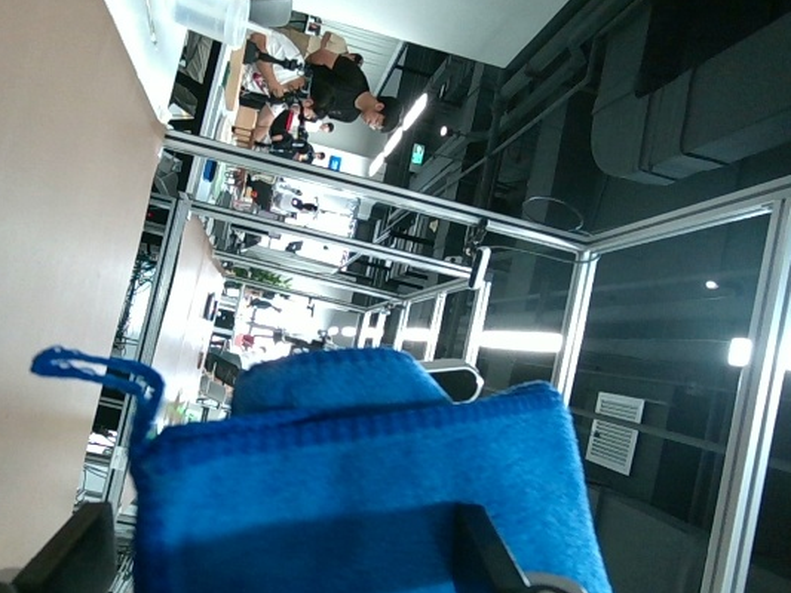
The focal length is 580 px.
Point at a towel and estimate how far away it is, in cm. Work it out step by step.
Position in the image: (294, 537)
Endpoints: (138, 516), (586, 502)
Size in the image = sqrt((586 - 138)**2 + (516 - 502)**2) = 448 px
Physical size ~ 12.0 cm
Depth = focal length * physical size / size in the image = 580 * 12.0 / 448 = 15.5 cm
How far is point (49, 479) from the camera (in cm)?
116.6
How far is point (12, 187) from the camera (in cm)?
72.9
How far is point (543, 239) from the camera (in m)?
1.437
